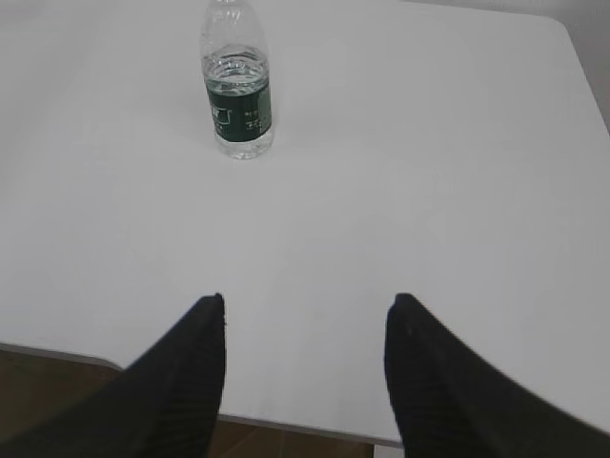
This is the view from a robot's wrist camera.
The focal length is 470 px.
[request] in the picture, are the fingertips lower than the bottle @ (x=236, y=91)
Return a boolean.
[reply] True.
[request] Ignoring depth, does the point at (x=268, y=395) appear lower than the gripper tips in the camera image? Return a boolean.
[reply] True.
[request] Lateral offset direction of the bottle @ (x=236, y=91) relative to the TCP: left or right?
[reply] Left, that's it.
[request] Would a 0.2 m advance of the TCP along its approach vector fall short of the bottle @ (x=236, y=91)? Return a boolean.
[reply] True
